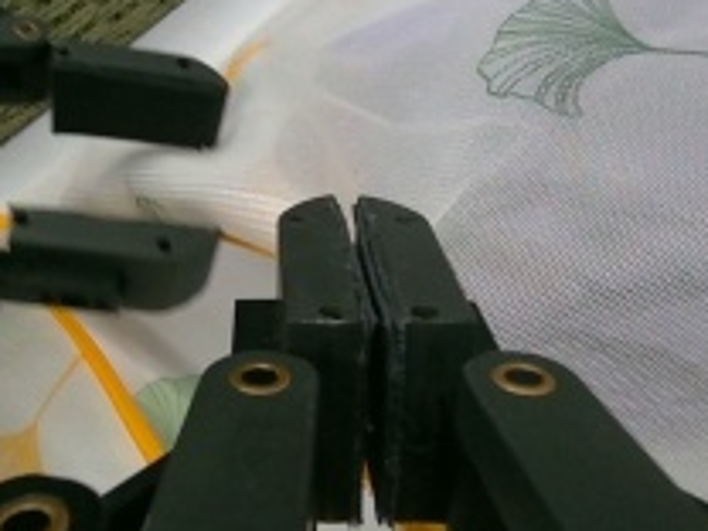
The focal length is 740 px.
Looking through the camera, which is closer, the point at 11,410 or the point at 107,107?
the point at 107,107

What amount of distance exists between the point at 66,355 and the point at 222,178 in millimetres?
94

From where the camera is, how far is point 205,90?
0.181 meters

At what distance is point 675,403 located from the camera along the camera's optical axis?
18.7cm

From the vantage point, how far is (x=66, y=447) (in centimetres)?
21.8

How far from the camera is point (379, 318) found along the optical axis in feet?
0.277

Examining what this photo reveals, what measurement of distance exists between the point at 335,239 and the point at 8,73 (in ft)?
0.368

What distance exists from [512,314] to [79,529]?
0.477ft

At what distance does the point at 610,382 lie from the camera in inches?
7.35

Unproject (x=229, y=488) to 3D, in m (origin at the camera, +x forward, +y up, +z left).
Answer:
(0.057, -0.017, 0.010)

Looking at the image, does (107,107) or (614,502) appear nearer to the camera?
(614,502)

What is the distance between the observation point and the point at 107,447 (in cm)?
21.6

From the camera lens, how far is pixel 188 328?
234mm

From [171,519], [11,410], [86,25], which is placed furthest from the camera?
[86,25]

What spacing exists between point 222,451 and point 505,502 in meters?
0.023

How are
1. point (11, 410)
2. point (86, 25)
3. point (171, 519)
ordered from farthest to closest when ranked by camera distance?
point (86, 25) → point (11, 410) → point (171, 519)

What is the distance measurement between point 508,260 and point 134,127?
10.1 centimetres

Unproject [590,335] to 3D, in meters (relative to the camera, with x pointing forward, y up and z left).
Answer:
(0.188, -0.017, -0.057)

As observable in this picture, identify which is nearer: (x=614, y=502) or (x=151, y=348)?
(x=614, y=502)

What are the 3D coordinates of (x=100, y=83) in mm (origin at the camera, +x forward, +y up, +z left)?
(171, 44, 61)

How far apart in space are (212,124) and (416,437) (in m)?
0.130

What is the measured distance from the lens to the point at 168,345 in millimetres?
233

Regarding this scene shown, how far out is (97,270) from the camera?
0.143 meters
